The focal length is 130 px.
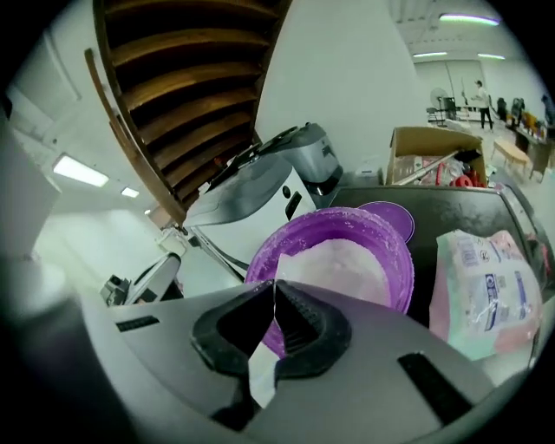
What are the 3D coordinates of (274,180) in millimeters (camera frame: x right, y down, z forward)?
(-10, -138, 480)

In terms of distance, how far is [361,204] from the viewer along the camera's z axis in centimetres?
36.3

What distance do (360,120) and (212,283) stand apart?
2568 mm

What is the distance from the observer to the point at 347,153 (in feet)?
3.862

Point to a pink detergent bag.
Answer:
(486, 291)

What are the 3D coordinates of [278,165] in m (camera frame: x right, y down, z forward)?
(0.007, -0.216, 0.520)

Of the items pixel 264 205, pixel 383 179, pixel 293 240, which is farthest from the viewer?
pixel 383 179

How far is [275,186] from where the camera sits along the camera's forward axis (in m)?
0.476

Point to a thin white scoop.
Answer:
(259, 368)

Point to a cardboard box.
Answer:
(429,156)

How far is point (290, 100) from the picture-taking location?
103.1cm

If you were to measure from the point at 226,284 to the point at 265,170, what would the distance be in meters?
1.603

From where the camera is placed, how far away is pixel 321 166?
902 mm

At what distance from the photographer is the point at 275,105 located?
113.8 centimetres

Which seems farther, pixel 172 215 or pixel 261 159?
pixel 172 215

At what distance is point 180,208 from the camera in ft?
3.966

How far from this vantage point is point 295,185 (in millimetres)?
578

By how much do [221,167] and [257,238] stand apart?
4.011 feet

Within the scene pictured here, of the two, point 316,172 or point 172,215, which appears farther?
point 172,215

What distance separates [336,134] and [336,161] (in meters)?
0.321
